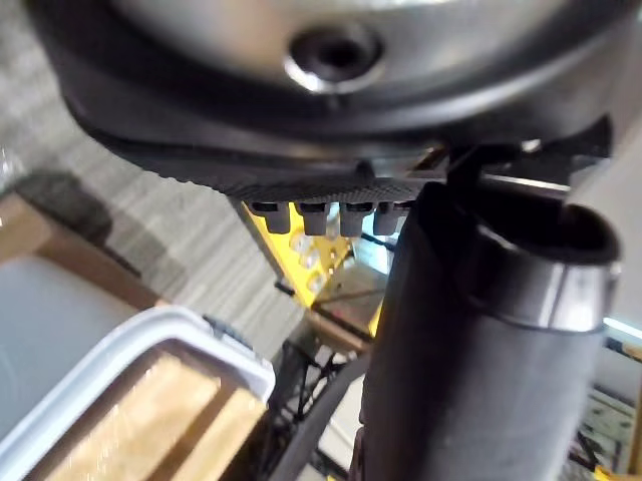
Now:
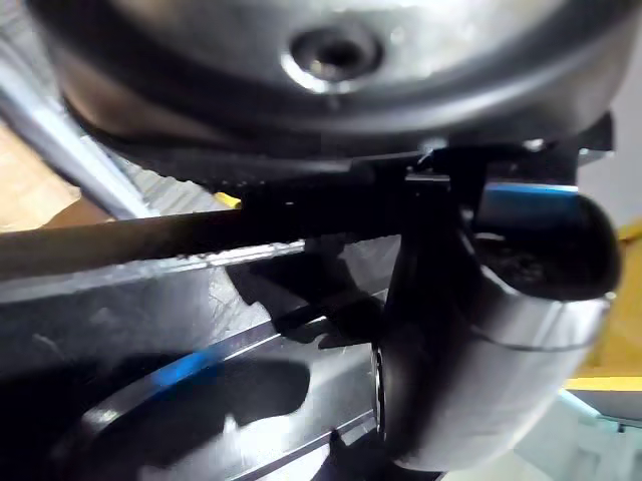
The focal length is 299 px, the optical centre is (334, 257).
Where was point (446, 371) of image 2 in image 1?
on the gripper
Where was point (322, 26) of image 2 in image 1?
moved
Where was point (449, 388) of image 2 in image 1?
on the gripper
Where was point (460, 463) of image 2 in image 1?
out of view
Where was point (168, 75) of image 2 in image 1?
on the gripper
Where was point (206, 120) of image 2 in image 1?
on the gripper
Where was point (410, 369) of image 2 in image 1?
on the gripper
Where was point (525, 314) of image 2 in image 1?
moved
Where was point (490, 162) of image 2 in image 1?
on the gripper
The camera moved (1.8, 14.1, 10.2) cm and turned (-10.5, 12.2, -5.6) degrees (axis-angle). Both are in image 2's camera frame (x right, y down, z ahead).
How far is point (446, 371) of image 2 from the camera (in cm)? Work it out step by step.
Same point in image 1: it moves with the camera, so can't triangulate
Depth by eye ≈ 6.0 cm
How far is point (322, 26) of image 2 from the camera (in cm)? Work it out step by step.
Same point in image 1: it moved, so can't triangulate
Depth by eye ≈ 3.8 cm
